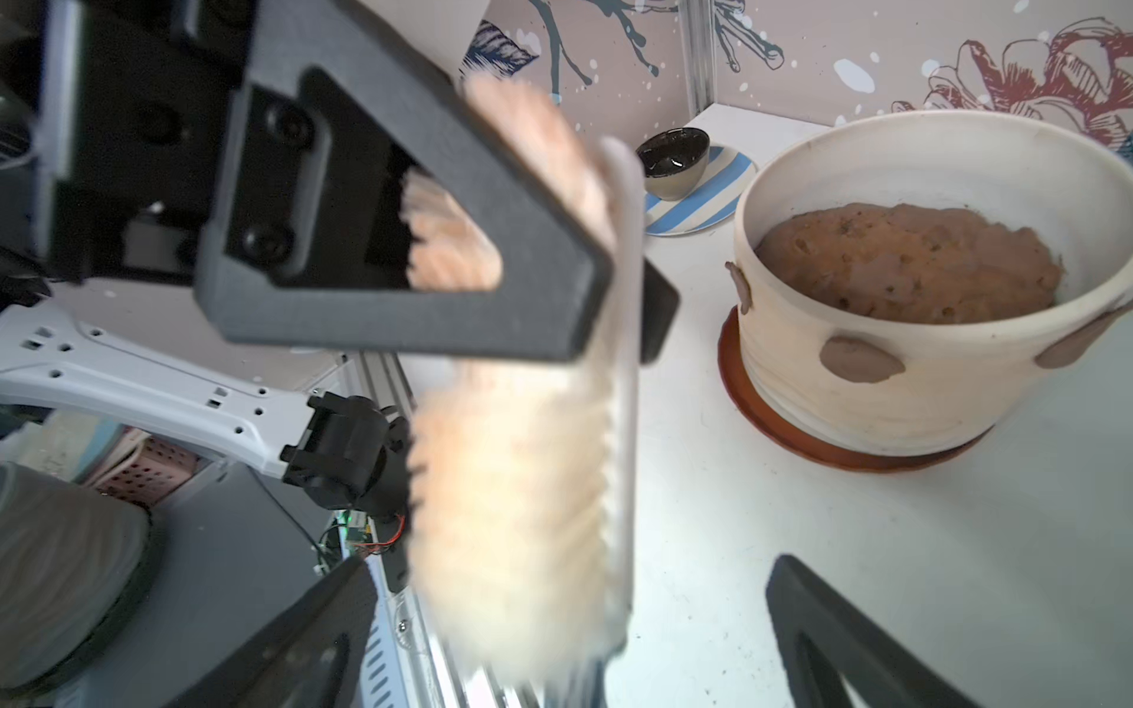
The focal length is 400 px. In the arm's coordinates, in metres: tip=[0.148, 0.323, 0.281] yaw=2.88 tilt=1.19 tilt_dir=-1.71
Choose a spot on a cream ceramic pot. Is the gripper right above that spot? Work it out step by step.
Cream ceramic pot: pixel (919, 392)
Going straight down, the gripper lands at: (570, 576)
Gap right in the image ≈ 0.167 m
Gap up in the image ≈ 0.111 m
Image right, in the arm's axes = (cos(yaw), sin(yaw)) = (cos(2.88), sin(2.88)) = (-0.966, 0.259)
Image up, in the arm's axes = (-sin(yaw), cos(yaw)) = (-0.259, -0.966)
Move = gap right · image right + gap up · image up = 0.167 · (-0.966, 0.259) + 0.111 · (-0.259, -0.966) = (-0.190, -0.064) m
Goal = tip + move = (0.148, 0.323) + (-0.190, -0.064) = (-0.042, 0.259) m
Distance to move = √((-0.190)² + (-0.064)²) = 0.200 m
Lined up (within 0.02 m)? 0.200 ≥ 0.02, so no
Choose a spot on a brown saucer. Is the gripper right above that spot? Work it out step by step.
Brown saucer: pixel (789, 435)
Going straight down, the gripper lands at: (570, 576)
Gap right in the image ≈ 0.117 m
Gap up in the image ≈ 0.145 m
Image right, in the arm's axes = (cos(yaw), sin(yaw)) = (cos(2.88), sin(2.88)) = (-0.966, 0.259)
Image up, in the arm's axes = (-sin(yaw), cos(yaw)) = (-0.259, -0.966)
Move = gap right · image right + gap up · image up = 0.117 · (-0.966, 0.259) + 0.145 · (-0.259, -0.966) = (-0.151, -0.110) m
Goal = tip + move = (0.148, 0.323) + (-0.151, -0.110) = (-0.003, 0.213) m
Distance to move = √((-0.151)² + (-0.110)²) = 0.187 m
Lined up (within 0.02 m)? 0.187 ≥ 0.02, so no
